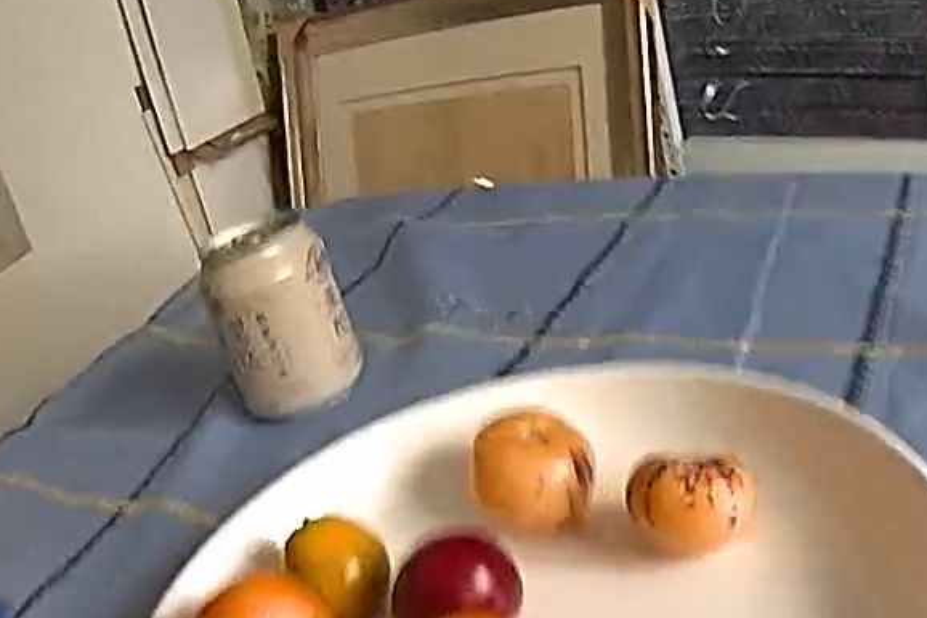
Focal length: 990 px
Q: Can the hand, opened 4 cm, get around the white can at pixel [268, 281]?
A: no
Q: How far are the white can at pixel [268, 281] and the plate at pixel [857, 564] from each other?
A: Straight line: 29.2 cm.
Q: What would the white can at pixel [268, 281] measure tip to tip?
A: around 9.3 cm
